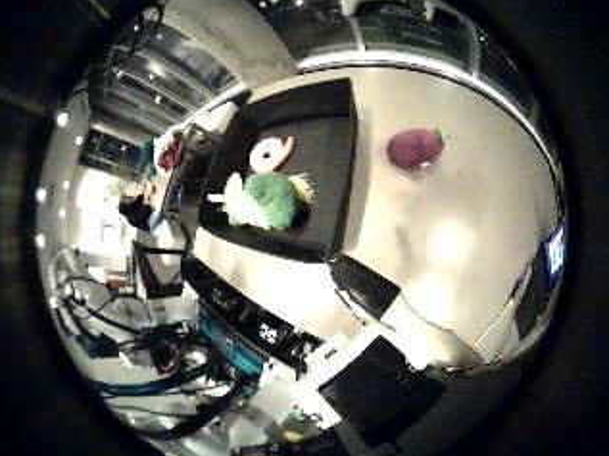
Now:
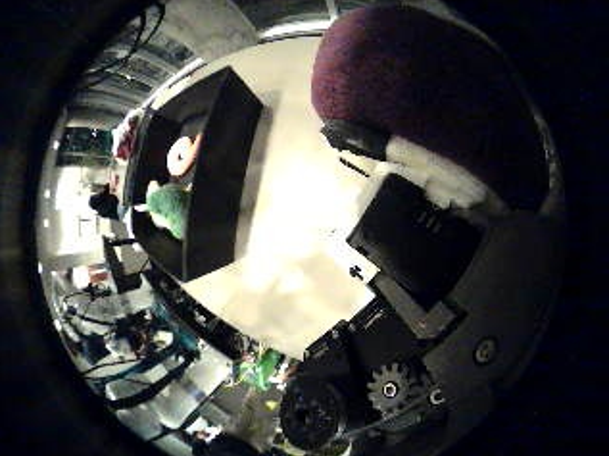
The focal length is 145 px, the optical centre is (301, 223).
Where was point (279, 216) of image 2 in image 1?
[392, 207]
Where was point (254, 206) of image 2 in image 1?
[365, 200]
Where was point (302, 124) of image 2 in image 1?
hidden
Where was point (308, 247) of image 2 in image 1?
[420, 233]
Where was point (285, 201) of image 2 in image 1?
[396, 194]
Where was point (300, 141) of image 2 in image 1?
hidden
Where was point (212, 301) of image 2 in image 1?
[294, 308]
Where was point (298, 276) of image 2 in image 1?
[412, 262]
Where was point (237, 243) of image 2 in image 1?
[345, 236]
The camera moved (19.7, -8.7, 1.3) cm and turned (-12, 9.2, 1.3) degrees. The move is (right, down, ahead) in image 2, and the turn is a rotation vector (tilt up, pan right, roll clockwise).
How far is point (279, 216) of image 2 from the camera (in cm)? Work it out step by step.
Same point in image 1: (392, 207)
Lens distortion: too large to triangulate
Depth by eye ≈ 29.0 cm
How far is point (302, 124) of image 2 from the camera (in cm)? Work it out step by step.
Same point in image 1: hidden, so can't triangulate
Depth by eye ≈ 26.8 cm
